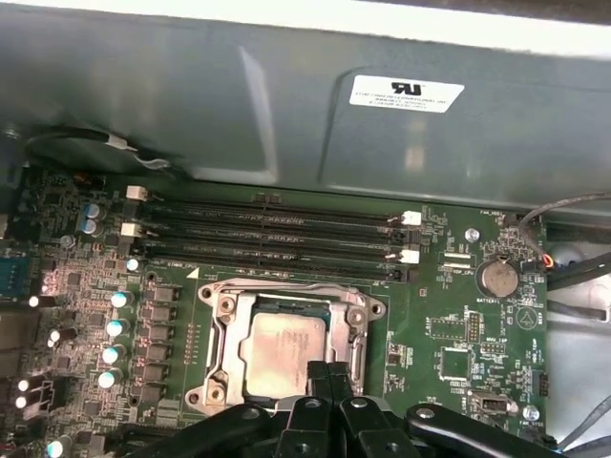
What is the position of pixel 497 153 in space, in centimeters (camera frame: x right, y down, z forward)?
(7.6, -3.1, 14.7)

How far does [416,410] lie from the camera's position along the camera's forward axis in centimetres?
10.9

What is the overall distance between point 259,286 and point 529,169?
140 mm

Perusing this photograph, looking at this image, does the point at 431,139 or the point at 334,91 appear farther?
the point at 431,139

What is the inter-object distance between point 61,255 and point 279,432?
17.1cm

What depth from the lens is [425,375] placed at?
8.06 inches

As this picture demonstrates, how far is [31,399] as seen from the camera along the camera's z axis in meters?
0.191

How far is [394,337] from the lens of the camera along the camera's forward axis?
207 millimetres

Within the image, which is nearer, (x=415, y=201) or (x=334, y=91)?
(x=334, y=91)

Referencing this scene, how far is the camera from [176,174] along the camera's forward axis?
21.8 centimetres

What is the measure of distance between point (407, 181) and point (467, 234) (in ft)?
0.177

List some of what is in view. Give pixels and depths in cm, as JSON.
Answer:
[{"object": "cpu cover", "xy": [221, 329], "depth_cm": 20.1}]

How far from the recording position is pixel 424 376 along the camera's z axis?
0.671 ft

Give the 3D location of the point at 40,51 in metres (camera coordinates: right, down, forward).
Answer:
(-0.077, -0.054, 0.110)

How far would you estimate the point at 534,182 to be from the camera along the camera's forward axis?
6.90 inches

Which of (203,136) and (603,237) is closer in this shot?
(203,136)

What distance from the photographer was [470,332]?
20.8cm
